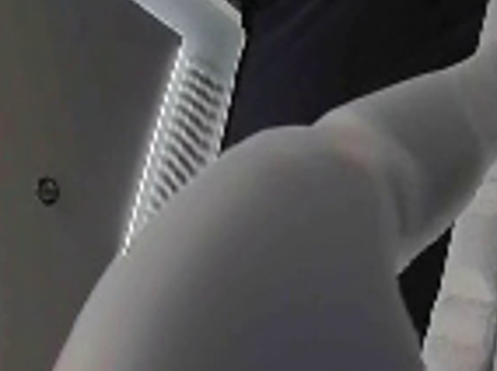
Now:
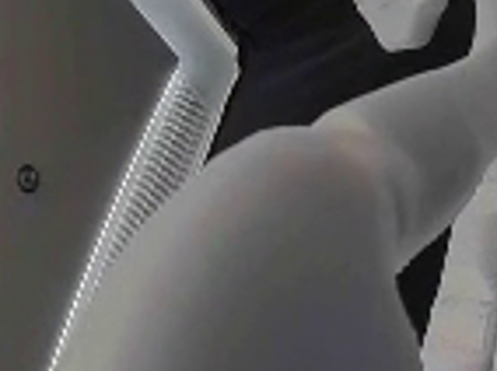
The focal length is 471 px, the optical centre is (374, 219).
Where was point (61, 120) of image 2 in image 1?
[71, 127]
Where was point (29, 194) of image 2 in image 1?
[51, 204]
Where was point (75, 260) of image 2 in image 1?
[106, 261]
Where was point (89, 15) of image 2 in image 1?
[84, 18]
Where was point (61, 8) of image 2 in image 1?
[54, 18]
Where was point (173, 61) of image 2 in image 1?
[176, 41]
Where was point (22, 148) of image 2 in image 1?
[38, 162]
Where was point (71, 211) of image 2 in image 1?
[95, 213]
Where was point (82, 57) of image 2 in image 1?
[83, 60]
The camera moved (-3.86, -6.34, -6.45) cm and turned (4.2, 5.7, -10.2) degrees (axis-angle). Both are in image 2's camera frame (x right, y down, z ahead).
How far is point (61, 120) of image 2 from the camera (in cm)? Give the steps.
Match in image 1: (71, 127)
Lens distortion: too large to triangulate
Depth by eye ≈ 119.8 cm
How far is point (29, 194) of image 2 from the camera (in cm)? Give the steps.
Match in image 1: (51, 204)
Lens distortion: too large to triangulate
Depth by eye ≈ 111.4 cm
